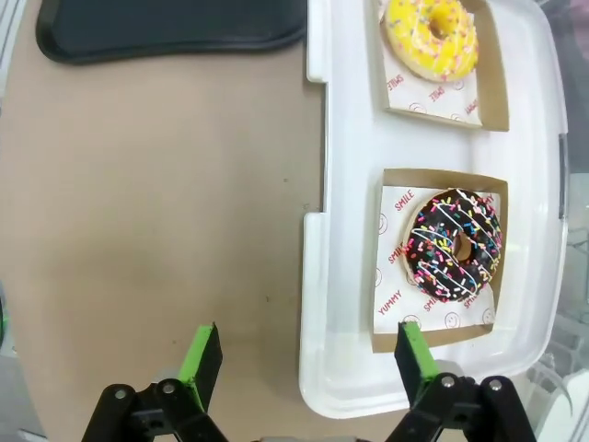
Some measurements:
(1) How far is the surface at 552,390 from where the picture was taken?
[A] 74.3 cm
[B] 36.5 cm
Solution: [B]
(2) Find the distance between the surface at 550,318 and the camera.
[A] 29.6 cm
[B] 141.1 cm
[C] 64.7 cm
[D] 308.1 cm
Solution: [A]
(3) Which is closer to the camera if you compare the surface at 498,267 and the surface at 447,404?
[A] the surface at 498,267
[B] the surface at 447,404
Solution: [B]
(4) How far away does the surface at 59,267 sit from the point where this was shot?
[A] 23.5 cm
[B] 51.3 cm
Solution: [A]
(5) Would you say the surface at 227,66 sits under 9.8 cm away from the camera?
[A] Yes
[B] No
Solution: [B]
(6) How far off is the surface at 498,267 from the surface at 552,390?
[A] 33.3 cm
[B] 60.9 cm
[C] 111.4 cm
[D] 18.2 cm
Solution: [A]
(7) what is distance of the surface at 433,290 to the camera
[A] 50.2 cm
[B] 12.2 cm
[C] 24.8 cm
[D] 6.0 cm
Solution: [C]
